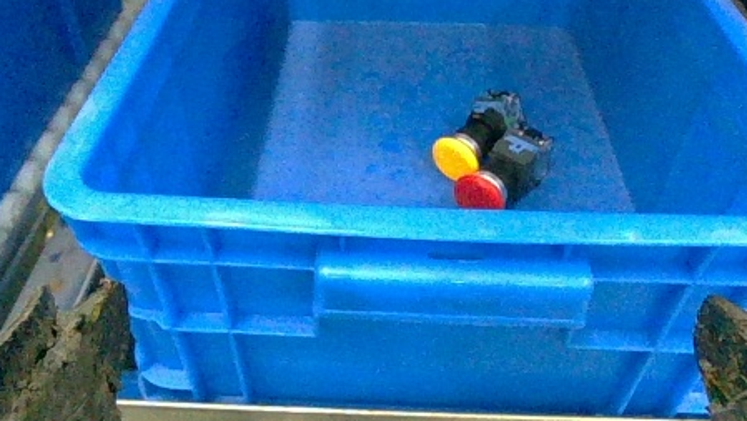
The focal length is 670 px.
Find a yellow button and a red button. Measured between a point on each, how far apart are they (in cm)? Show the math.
Yellow button: at (455, 157), depth ≈ 47.8 cm
Red button: at (478, 190), depth ≈ 45.5 cm
Offset in the image plane ≈ 2.6 cm
Depth offset = 47.8 - 45.5 = 2.3 cm
Distance = sqrt(offset in the image plane^2 + depth offset^2) = sqrt(2.6^2 + 2.3^2) = 3.5 cm
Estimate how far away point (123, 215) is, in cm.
24.4
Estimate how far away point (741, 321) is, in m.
0.090
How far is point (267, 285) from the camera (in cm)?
27.8
